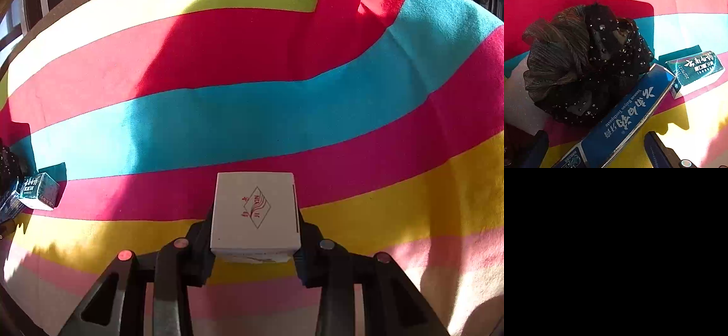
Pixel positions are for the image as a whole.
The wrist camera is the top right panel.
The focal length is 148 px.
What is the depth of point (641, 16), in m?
0.142
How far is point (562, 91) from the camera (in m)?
0.097
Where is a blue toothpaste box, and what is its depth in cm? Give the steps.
Position in the image: (613, 128)
Edge pixels: (601, 120), (625, 144)
Size in pixels = √((625 - 601)² + (144 - 120)²) = 34 px
Actual size ≈ 2.2 cm
Depth = focal length × actual size / size in pixels = 148 × 2.2 / 34 = 9.6 cm
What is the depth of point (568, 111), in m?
0.098
